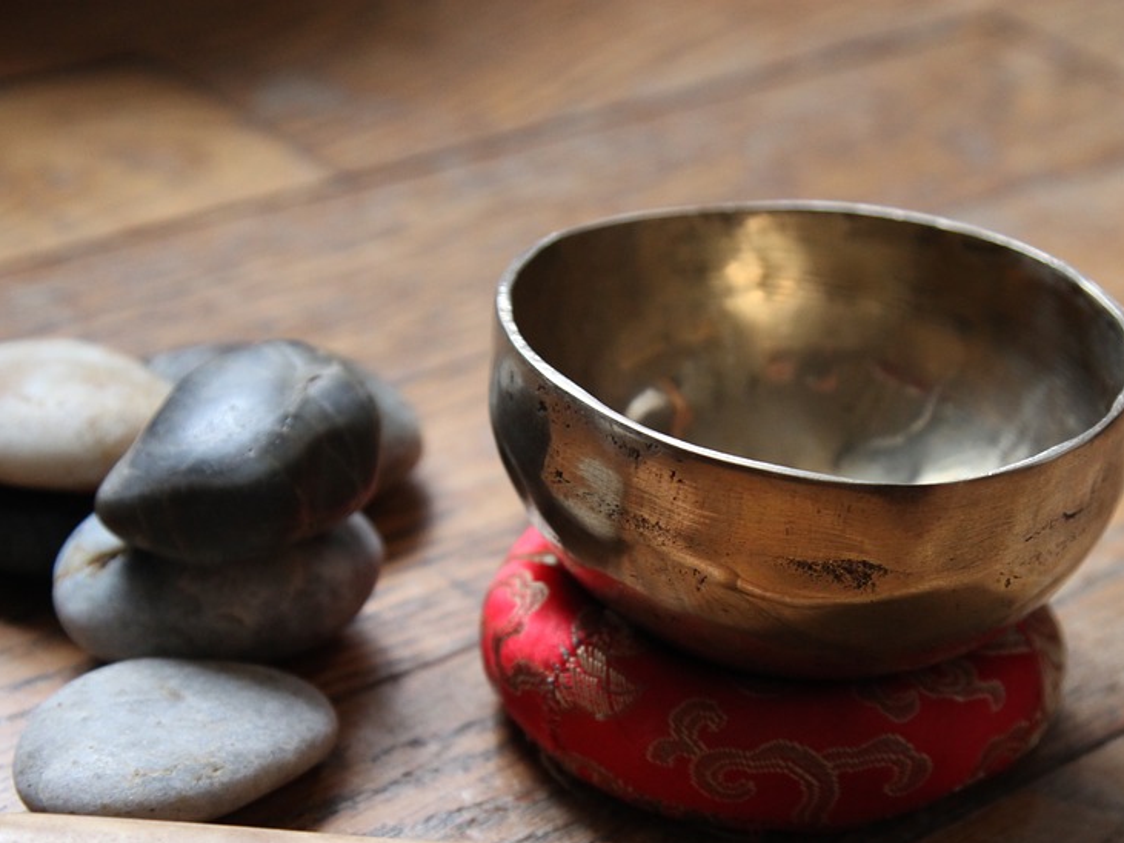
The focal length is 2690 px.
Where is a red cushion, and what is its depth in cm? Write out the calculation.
Pixel: (751, 716)
Endpoints: (486, 673), (1030, 748)
Apparent size = √((1030 − 486)² + (748 − 673)²) = 549 px
True size ≈ 9.0 cm
Distance from the camera = focal length × true size / apparent size = 2690 × 9.0 / 549 = 44.1 cm
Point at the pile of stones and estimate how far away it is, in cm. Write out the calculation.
Pixel: (171, 548)
Endpoints: (133, 359), (223, 813)
Apparent size = √((223 − 133)² + (813 − 359)²) = 463 px
True size ≈ 7.9 cm
Distance from the camera = focal length × true size / apparent size = 2690 × 7.9 / 463 = 45.9 cm
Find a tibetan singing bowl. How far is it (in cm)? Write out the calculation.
Pixel: (809, 428)
Endpoints: (491, 393), (1123, 457)
Apparent size = √((1123 − 491)² + (457 − 393)²) = 635 px
True size ≈ 11.1 cm
Distance from the camera = focal length × true size / apparent size = 2690 × 11.1 / 635 = 47.0 cm
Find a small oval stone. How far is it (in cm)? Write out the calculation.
Pixel: (211, 597)
Endpoints: (54, 602), (372, 589)
Apparent size = √((372 − 54)² + (602 − 589)²) = 318 px
True size ≈ 5.5 cm
Distance from the camera = focal length × true size / apparent size = 2690 × 5.5 / 318 = 46.5 cm
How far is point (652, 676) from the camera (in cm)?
44.1
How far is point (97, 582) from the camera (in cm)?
46.1
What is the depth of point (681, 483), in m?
0.410
